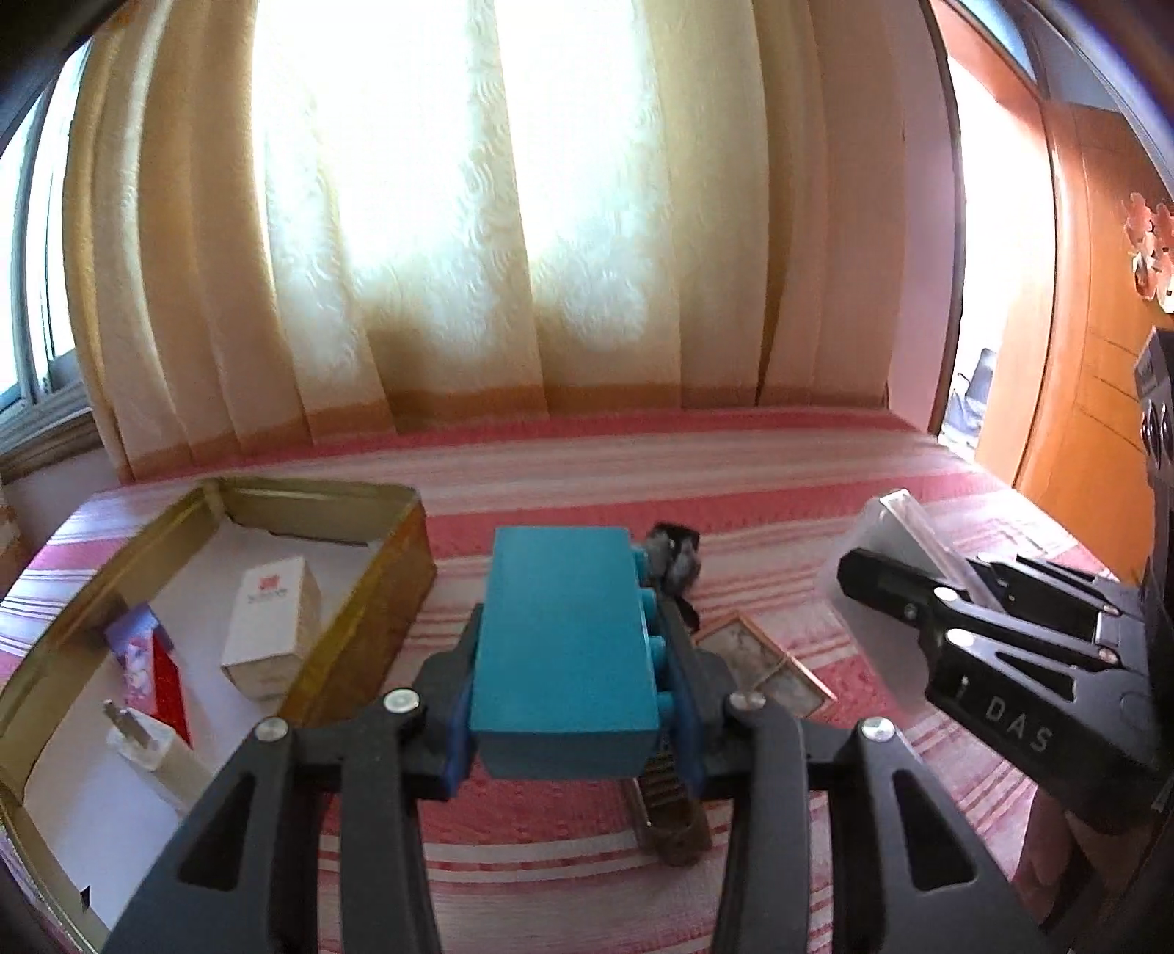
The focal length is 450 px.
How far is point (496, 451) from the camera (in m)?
0.399
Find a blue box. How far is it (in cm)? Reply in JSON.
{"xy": [564, 684], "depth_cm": 8.6}
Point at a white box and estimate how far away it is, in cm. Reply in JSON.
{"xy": [275, 627], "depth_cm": 16.5}
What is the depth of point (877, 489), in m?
0.344
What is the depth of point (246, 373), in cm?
35.0
